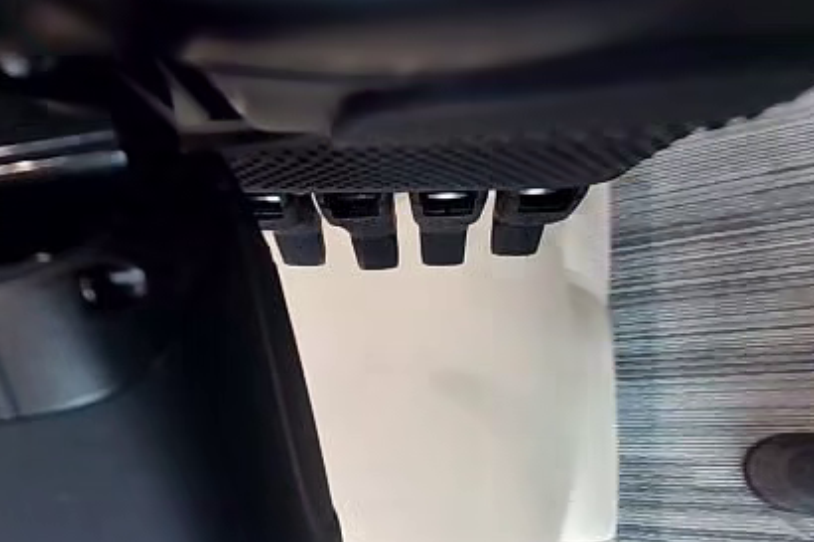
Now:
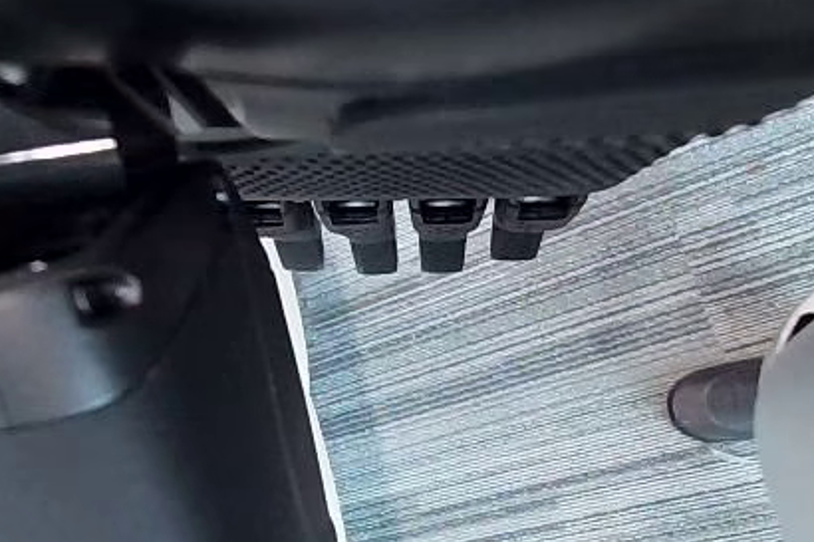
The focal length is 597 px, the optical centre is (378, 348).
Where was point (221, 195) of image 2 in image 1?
on the gripper
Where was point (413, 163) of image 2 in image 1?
on the gripper
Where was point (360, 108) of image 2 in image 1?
on the gripper
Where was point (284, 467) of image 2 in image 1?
on the gripper
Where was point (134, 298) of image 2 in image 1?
on the gripper
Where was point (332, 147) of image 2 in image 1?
on the gripper
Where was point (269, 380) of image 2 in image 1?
on the gripper
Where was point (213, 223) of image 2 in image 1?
on the gripper
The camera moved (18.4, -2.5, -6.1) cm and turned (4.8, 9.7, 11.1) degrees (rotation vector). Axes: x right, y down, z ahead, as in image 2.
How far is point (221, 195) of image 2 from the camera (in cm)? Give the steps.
Same point in image 1: it moves with the camera, so can't triangulate
Depth by eye: about 6.4 cm
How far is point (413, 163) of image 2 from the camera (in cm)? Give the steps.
Same point in image 1: it moves with the camera, so can't triangulate
Depth by eye: about 7.3 cm
